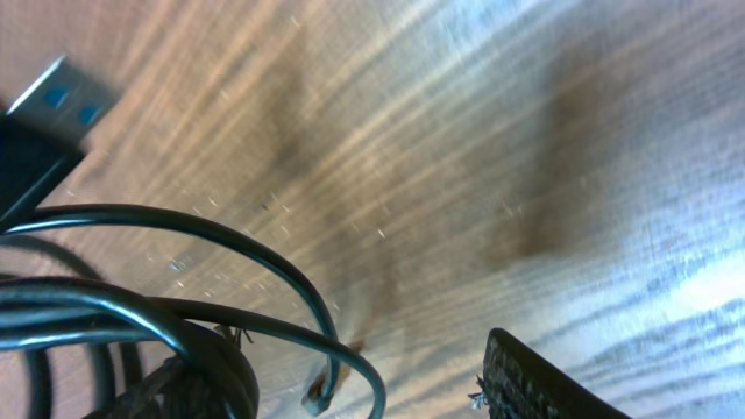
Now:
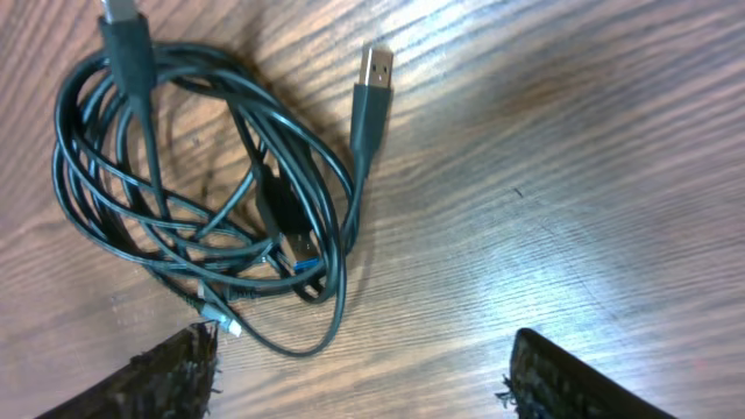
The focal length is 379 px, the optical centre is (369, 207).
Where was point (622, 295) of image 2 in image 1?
out of view
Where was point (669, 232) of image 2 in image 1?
out of view
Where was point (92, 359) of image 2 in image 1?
hidden
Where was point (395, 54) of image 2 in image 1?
out of view
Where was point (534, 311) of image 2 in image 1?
out of view
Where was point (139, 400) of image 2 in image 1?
on the gripper
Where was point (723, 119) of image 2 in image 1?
out of view
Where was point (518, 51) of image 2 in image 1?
out of view
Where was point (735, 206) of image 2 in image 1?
out of view
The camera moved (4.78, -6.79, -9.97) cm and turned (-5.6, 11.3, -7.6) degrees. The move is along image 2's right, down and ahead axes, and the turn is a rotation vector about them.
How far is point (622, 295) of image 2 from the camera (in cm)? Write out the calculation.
In image 1: out of view, so can't triangulate
Depth: about 15.4 cm
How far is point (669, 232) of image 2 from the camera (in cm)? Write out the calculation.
In image 1: out of view, so can't triangulate
Depth: about 13.9 cm
